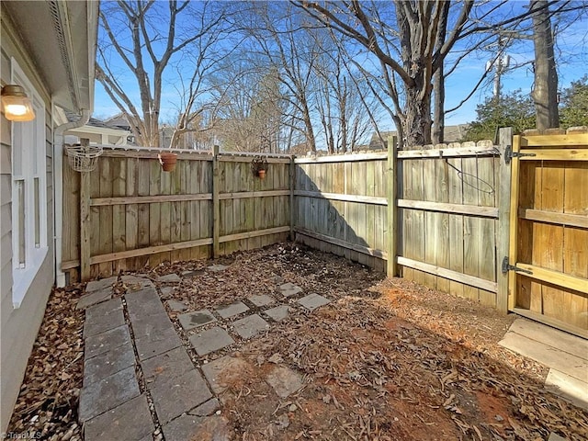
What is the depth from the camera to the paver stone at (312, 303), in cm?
337.9
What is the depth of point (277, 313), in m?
3.107
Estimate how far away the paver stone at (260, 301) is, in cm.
342.6
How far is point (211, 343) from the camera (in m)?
2.568
